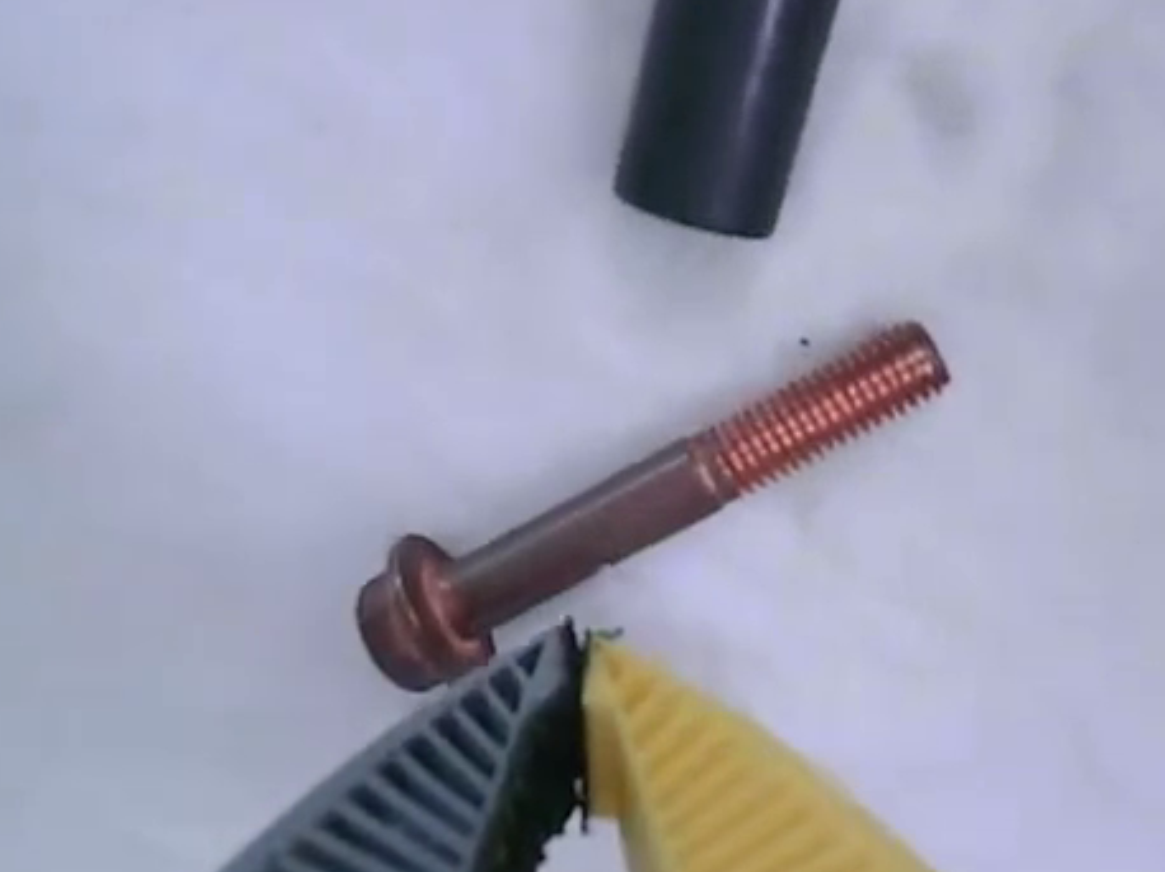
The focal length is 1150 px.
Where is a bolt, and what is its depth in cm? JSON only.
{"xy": [652, 491], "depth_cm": 13.6}
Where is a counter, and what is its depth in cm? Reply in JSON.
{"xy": [146, 158], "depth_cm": 13.1}
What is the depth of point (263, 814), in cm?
15.9
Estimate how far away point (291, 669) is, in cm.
15.2
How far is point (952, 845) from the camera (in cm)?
15.4
